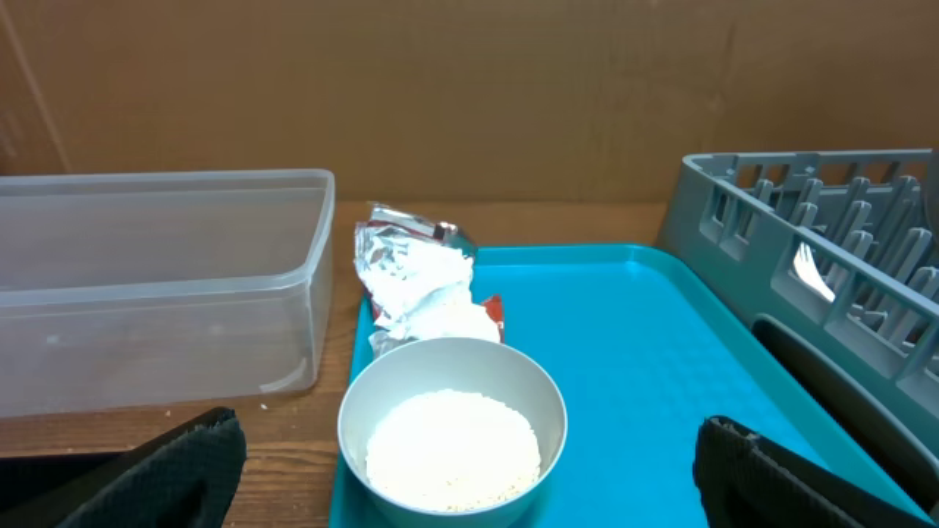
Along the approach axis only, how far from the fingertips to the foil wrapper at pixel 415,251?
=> 0.284 metres
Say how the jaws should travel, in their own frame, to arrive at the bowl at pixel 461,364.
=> left by 0.006 metres, then down by 0.117 metres, then forward by 0.174 metres
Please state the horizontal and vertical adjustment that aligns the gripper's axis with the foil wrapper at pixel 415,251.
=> left by 0.046 metres, then down by 0.089 metres
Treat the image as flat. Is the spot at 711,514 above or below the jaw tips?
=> below
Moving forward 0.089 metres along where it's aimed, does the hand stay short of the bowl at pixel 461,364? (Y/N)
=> Y
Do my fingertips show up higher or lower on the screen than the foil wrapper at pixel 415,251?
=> lower
